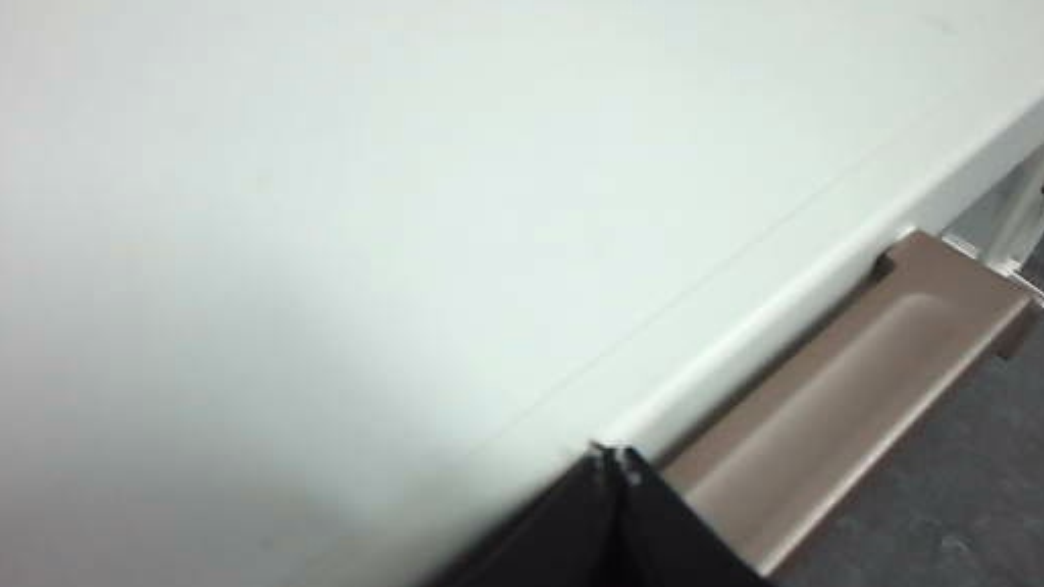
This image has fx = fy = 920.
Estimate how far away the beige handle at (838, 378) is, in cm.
16.0
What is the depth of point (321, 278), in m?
0.152
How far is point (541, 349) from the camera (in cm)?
14.5
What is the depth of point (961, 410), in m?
0.403
